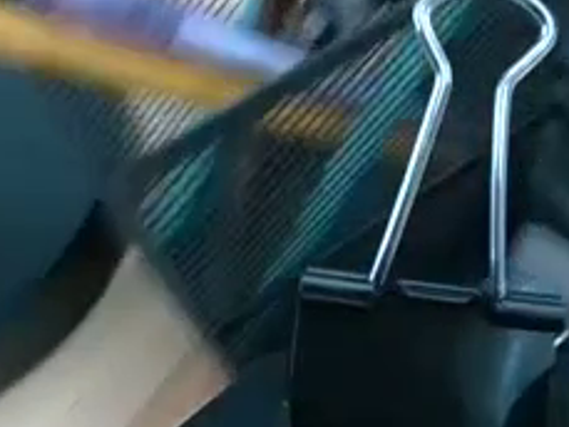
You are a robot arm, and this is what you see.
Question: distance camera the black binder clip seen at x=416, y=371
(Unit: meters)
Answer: Somewhere near 0.097 meters.

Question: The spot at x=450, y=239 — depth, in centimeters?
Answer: Close to 19.5 centimeters.

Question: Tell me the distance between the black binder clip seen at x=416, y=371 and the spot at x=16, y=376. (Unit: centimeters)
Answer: That's roughly 14.9 centimeters.

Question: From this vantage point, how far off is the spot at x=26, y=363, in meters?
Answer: The camera is 0.215 meters from the spot at x=26, y=363.

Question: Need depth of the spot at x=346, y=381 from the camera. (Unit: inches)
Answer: Maybe 3.9 inches.

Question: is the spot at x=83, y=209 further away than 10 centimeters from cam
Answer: yep

